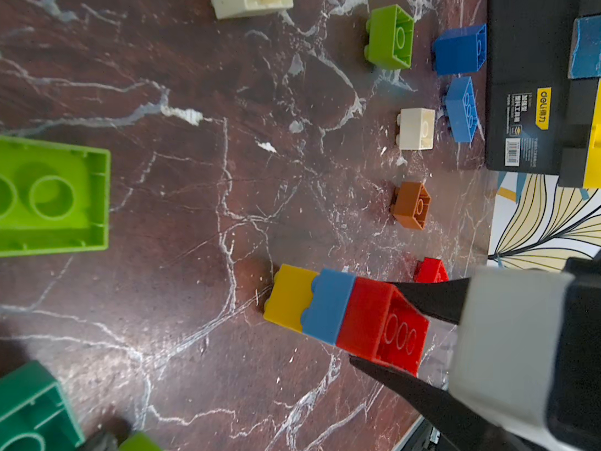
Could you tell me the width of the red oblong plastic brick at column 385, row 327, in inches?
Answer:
1.2 in
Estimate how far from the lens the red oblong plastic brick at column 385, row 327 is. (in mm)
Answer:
162 mm
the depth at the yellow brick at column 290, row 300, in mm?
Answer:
202 mm
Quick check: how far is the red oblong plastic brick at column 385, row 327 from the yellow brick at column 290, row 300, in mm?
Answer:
59 mm
